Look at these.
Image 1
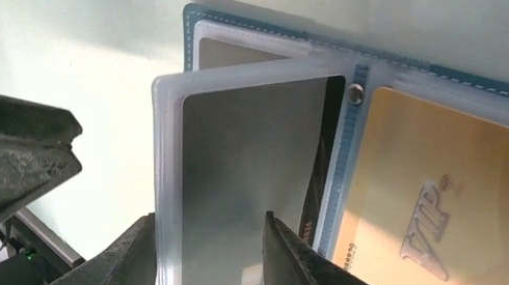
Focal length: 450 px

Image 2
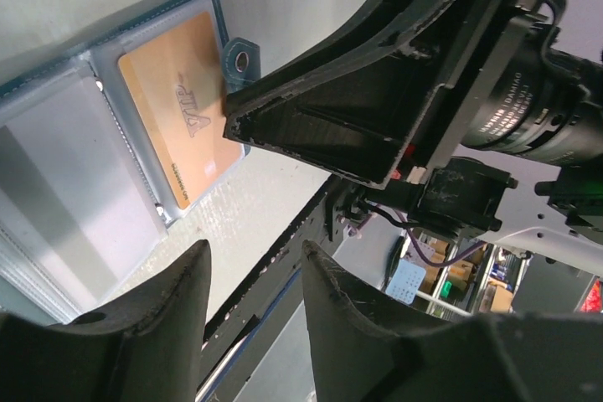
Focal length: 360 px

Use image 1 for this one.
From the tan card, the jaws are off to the left as seen in the photo.
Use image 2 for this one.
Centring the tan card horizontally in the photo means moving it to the right.
